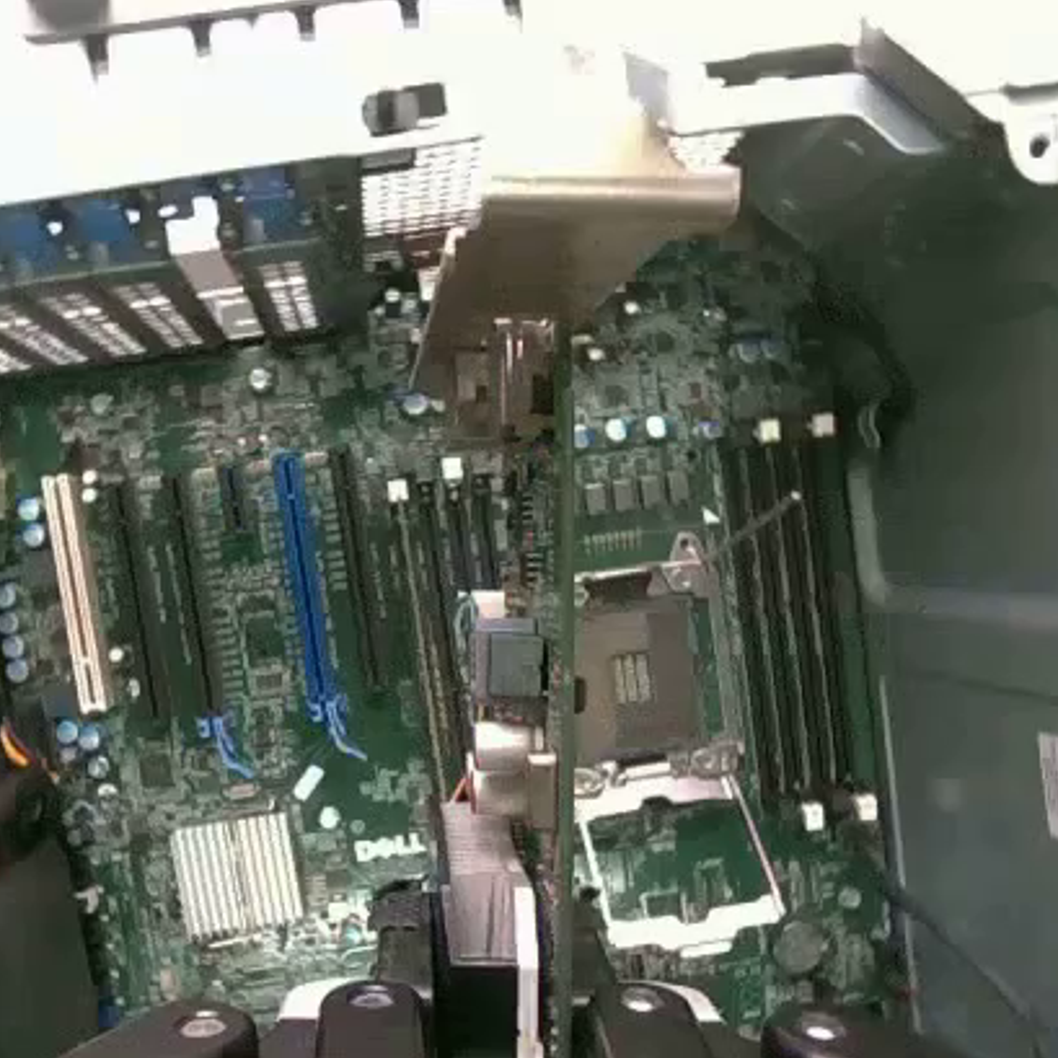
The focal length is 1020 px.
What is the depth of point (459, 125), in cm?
22.6
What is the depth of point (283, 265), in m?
0.284
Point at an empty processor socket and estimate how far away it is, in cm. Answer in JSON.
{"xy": [637, 676], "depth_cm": 38.7}
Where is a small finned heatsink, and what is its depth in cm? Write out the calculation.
Pixel: (236, 870)
Edge pixels: (226, 817), (247, 934)
Size in pixels = √((247 - 226)² + (934 - 817)²) = 119 px
Actual size ≈ 4.5 cm
Depth = focal length · actual size / size in pixels = 1020 · 4.5 / 119 = 38.6 cm
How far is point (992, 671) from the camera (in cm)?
30.8
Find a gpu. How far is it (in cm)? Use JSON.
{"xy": [487, 898], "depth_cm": 12.8}
